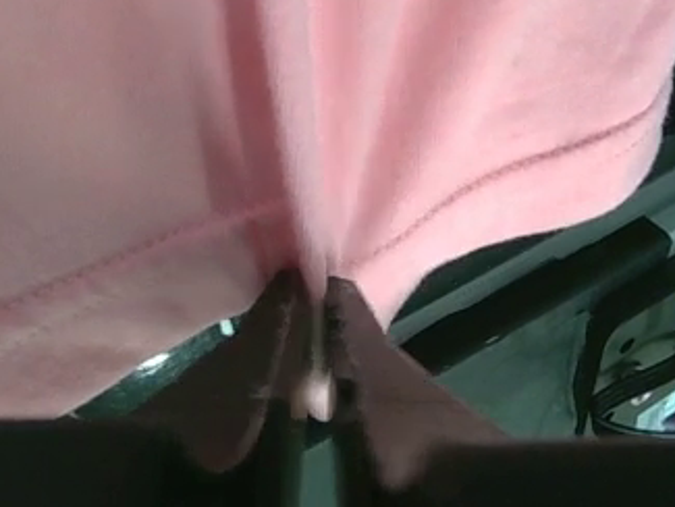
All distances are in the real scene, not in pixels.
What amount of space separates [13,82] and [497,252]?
0.471 ft

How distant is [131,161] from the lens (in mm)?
119

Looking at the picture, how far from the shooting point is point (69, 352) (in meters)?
0.135

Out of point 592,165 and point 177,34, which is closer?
point 177,34

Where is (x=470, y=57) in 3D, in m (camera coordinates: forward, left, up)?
(0.139, -0.023, 0.034)

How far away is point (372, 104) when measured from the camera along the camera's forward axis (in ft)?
0.444

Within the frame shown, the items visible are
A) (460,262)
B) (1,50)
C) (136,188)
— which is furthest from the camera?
(460,262)

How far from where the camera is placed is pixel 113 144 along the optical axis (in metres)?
0.116

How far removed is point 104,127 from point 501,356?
0.148 metres

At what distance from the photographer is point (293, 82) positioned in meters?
0.121

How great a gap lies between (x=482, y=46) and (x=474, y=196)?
0.114 feet

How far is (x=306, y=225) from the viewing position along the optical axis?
0.449 feet

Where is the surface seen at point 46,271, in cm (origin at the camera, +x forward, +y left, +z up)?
(12.4, 4.5, -0.3)

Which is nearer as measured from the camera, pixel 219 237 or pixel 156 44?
pixel 156 44

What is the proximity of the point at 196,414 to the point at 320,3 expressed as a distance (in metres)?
0.066

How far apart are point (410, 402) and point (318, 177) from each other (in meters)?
0.054

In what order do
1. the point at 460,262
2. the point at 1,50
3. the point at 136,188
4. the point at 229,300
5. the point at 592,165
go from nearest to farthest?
the point at 1,50
the point at 136,188
the point at 229,300
the point at 592,165
the point at 460,262

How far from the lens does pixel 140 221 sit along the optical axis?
126mm

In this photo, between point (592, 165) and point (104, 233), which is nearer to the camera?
point (104, 233)

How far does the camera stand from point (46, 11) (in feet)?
0.327

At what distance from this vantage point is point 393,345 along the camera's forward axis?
0.353 feet

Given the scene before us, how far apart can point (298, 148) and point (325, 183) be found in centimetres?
1.1

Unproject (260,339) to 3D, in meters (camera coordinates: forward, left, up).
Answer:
(0.110, 0.010, -0.011)
